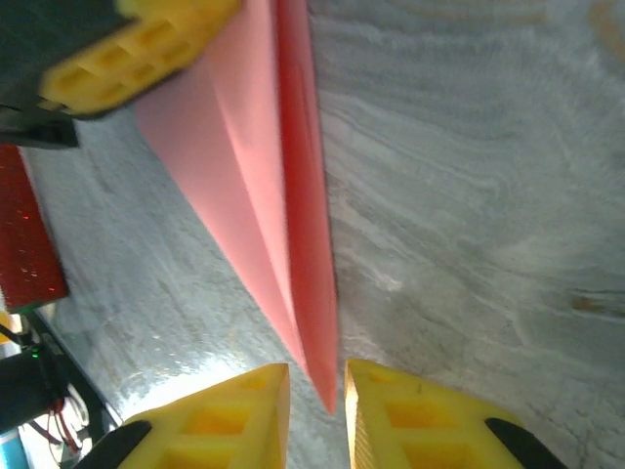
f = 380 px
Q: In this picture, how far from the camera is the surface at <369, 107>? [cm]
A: The surface at <369, 107> sits about 9.1 cm away.
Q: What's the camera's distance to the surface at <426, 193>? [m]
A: The surface at <426, 193> sits about 0.086 m away.
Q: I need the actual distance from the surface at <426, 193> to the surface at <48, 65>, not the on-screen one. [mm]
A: About 91 mm, straight-line.
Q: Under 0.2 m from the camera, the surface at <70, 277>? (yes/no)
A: no
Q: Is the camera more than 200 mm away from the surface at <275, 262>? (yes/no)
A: no
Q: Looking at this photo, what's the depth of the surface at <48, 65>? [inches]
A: Around 3.4 in.
